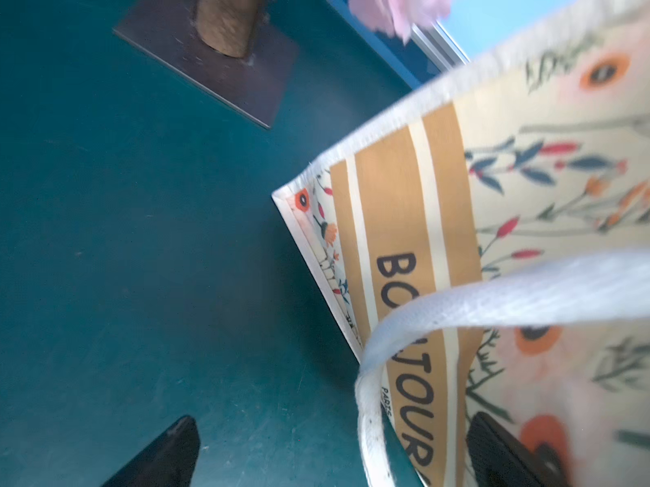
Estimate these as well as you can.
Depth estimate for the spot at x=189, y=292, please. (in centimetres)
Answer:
21
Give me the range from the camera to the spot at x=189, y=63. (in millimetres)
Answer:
262
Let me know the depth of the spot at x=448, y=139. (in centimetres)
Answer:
13
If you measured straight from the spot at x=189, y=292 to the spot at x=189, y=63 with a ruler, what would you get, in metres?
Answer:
0.20
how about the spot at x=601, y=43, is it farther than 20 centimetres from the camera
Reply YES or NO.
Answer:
NO.
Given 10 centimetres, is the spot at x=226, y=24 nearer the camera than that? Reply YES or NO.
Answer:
NO.
